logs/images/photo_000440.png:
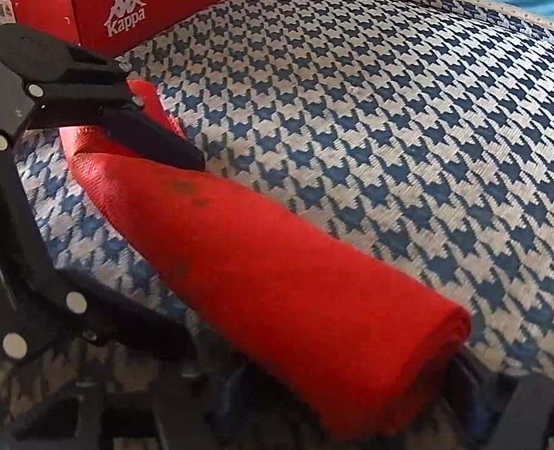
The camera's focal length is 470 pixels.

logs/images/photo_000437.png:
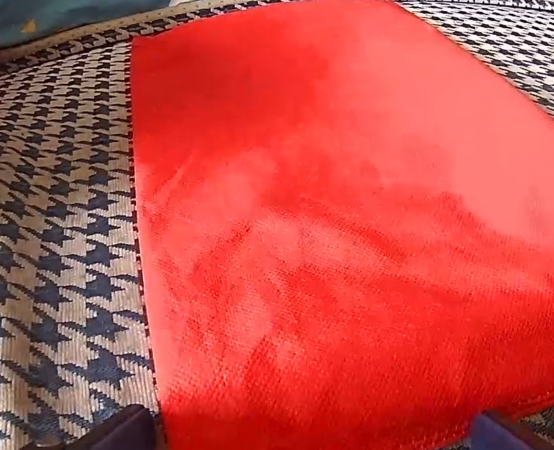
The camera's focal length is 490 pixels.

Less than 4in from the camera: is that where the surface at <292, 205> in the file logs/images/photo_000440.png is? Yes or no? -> No.
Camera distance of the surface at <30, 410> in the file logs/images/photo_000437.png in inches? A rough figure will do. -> 6in.
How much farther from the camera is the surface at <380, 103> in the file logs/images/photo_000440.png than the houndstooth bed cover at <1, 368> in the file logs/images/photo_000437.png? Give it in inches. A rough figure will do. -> 6in.
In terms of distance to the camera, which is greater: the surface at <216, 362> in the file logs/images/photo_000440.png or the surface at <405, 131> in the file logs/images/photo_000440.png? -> The surface at <405, 131> in the file logs/images/photo_000440.png.
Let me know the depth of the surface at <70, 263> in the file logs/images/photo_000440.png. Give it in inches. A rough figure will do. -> 8in.
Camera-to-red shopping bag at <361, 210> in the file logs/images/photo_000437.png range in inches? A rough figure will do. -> 8in.
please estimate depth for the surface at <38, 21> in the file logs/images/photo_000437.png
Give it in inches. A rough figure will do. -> 17in.
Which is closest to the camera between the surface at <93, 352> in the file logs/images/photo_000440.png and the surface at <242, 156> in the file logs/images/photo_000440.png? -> The surface at <93, 352> in the file logs/images/photo_000440.png.
